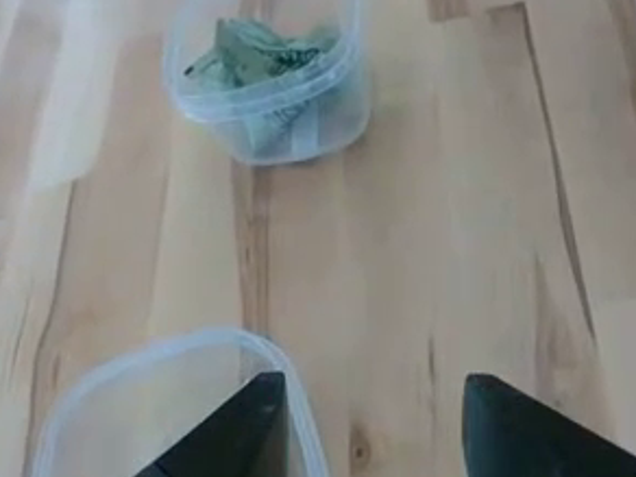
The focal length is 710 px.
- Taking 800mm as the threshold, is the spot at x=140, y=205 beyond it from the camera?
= No
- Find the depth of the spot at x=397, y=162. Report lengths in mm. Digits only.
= 302
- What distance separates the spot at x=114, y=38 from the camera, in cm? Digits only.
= 41.2
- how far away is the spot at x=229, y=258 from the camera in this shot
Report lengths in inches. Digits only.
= 12.0
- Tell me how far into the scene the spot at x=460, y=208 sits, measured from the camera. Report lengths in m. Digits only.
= 0.280
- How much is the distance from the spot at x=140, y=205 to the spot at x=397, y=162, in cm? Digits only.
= 12.5
